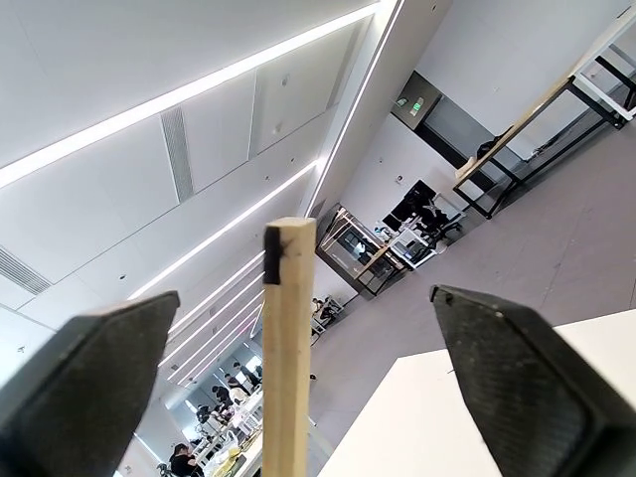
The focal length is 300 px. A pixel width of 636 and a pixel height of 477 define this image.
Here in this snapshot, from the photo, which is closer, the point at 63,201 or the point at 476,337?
the point at 476,337

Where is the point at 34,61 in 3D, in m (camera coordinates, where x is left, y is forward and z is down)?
(1.267, 1.336, -0.930)

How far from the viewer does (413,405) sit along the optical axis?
60.9cm

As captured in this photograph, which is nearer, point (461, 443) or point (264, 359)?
point (264, 359)

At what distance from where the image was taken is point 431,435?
1.615 feet

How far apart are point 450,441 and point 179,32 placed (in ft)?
7.438

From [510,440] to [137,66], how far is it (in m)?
2.240

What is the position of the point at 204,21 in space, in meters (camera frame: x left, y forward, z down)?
(0.646, 1.795, -1.453)

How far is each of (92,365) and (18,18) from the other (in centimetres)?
194.9

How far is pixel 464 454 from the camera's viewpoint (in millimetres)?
406

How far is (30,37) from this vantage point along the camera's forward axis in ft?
4.160

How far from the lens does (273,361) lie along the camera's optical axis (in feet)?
0.267

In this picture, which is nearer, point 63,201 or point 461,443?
point 461,443

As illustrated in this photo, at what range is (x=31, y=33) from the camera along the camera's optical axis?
4.138ft

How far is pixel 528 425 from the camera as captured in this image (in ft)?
0.188

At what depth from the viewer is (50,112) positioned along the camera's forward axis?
152.1 cm

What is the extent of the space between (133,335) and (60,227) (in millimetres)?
2591

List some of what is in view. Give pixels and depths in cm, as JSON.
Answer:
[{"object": "bar", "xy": [285, 348], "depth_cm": 8.0}]
